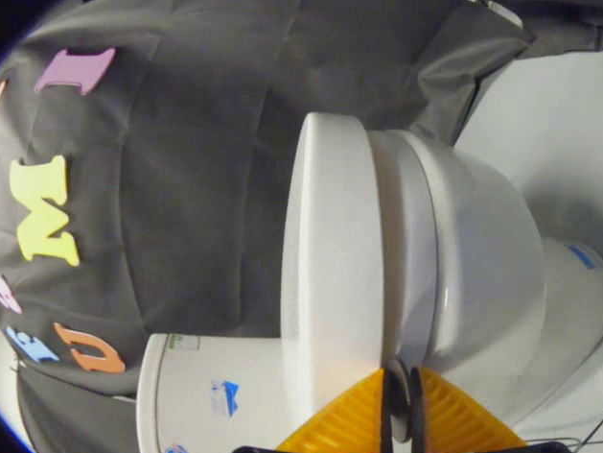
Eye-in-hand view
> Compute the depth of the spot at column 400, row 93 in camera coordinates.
0.84 m.
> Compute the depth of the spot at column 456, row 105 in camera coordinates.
0.79 m.
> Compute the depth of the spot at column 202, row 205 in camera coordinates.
0.94 m.
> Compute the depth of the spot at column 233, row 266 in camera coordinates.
1.05 m.
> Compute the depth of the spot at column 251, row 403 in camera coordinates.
0.45 m.
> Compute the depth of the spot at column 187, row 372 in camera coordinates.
0.49 m.
